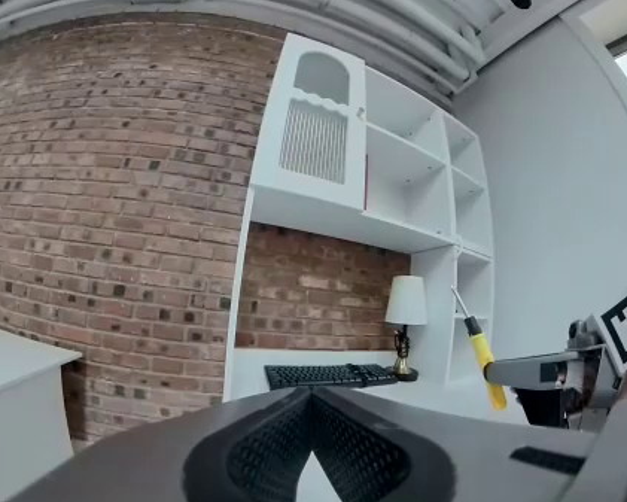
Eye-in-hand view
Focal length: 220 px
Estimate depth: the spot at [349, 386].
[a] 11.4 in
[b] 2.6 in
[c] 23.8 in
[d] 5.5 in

[c] 23.8 in

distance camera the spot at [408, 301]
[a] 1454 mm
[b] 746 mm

[b] 746 mm

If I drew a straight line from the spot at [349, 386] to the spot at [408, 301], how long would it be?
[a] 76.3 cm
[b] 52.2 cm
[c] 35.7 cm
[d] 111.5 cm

[c] 35.7 cm

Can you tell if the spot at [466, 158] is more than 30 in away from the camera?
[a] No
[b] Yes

[b] Yes

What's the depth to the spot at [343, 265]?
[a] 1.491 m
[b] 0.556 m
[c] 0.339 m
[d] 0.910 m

[d] 0.910 m

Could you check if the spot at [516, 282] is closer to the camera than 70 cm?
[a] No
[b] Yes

[a] No

